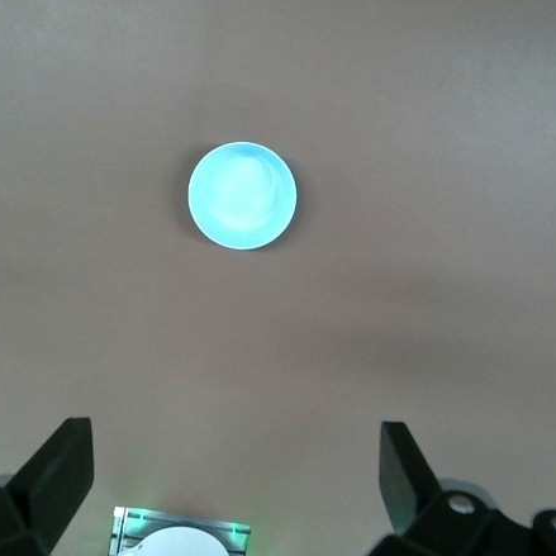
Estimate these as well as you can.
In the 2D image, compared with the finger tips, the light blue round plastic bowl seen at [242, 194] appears higher.
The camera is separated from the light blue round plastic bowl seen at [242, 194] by 58.3 centimeters.
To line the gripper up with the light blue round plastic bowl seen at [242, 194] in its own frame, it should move 2.1 centimeters to the left and 8.1 centimeters up.
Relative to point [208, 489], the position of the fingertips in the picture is higher.
